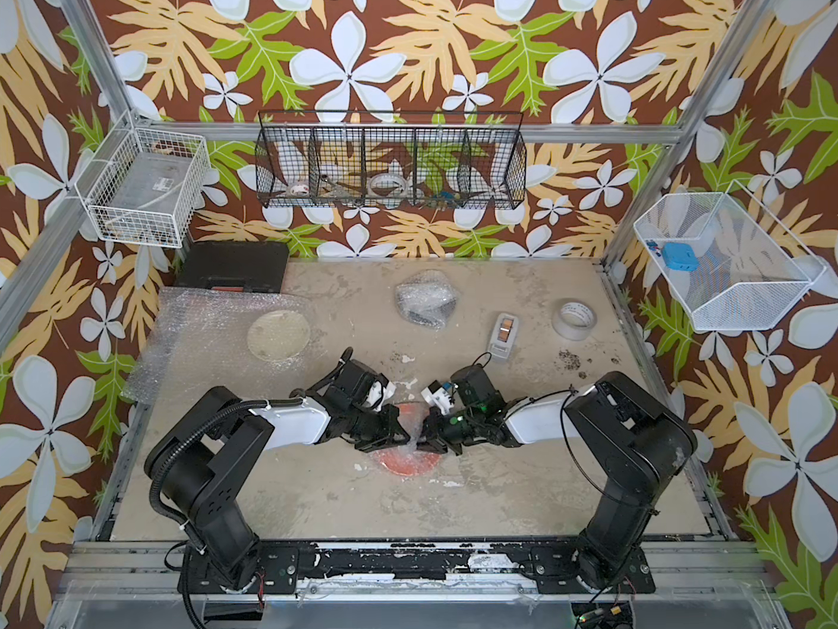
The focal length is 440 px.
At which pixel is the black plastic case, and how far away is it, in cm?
(245, 266), 121.0 cm
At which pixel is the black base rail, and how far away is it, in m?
(374, 566), 0.765 m
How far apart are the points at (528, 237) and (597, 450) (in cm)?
80.5
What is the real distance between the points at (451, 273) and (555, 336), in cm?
31.5
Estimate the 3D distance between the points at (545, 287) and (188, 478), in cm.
99.0
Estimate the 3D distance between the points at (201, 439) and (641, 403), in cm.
53.9
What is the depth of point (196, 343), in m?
1.054
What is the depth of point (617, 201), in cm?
112.0
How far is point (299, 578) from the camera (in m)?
0.751
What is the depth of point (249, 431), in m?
0.486
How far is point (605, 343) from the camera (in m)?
1.058
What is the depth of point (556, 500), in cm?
83.2
